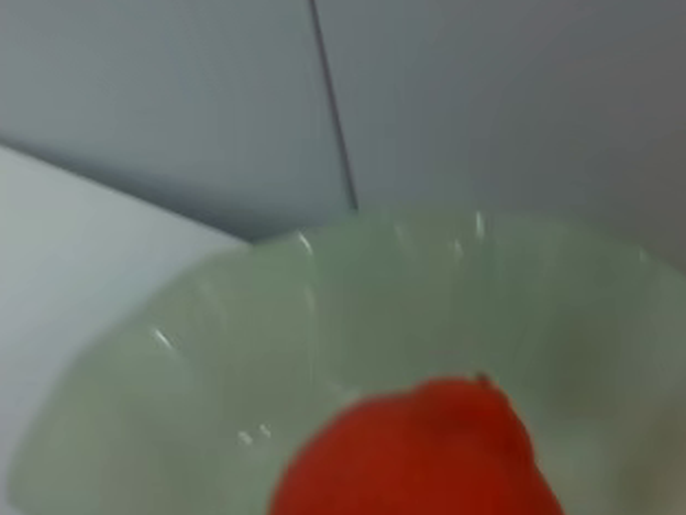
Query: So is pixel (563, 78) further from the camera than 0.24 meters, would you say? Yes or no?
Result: yes
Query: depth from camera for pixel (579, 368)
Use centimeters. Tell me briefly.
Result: Pixel (579, 368) has a depth from the camera of 43.1 centimeters.
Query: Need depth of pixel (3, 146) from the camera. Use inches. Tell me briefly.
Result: The camera is separated from pixel (3, 146) by 29.6 inches.
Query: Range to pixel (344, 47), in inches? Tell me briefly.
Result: Looking through the camera, pixel (344, 47) is about 19.7 inches away.
